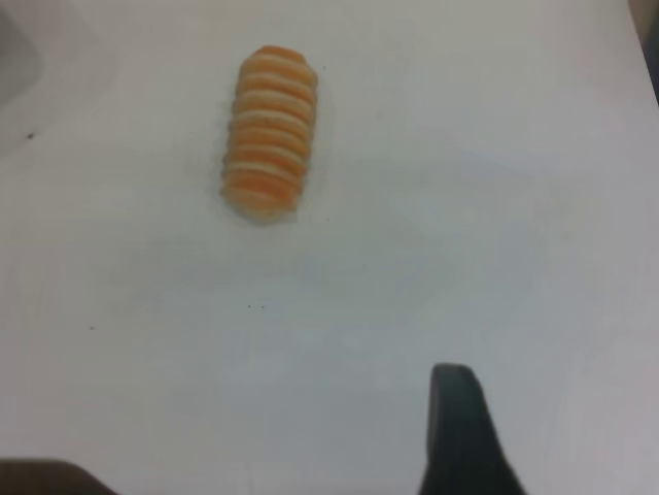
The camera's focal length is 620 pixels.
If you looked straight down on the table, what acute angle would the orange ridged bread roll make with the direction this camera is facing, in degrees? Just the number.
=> 2
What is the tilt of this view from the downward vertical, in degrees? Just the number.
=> 26
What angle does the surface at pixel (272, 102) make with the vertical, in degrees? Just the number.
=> 84
